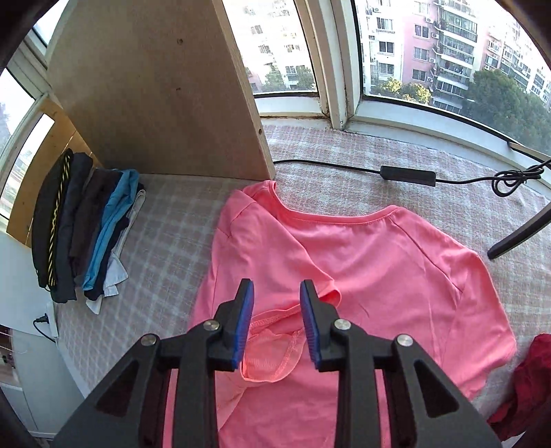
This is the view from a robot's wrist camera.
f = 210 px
**I need the actual distance from the folded sleeve seen at x=276, y=341 to the wooden board seen at x=155, y=97, not the on-screen one. Roughly is fine.**
roughly 35 centimeters

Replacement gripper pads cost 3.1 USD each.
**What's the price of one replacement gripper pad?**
3.1 USD

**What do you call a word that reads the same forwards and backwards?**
It's called a palindrome, like "level".

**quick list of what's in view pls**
A pink garment, a stack of folded clothes, a tan panel, a black cable with an inline box, a dark red cloth, a window with buildings and trees outside, and black gripper fingers.

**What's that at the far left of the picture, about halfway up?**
It's a stack of folded clothes, mostly dark with a blue one among them.

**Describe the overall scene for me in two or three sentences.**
A pink long-sleeved garment is spread on a light, plaid-patterned surface beside a window, with one sleeve folded over, and dark gripper fingers reach in from the bottom. A stack of folded dark and blue clothes sits on the left near a tan panel, and a black cable runs across the surface above the garment. Apartment buildings and trees are visible outside.

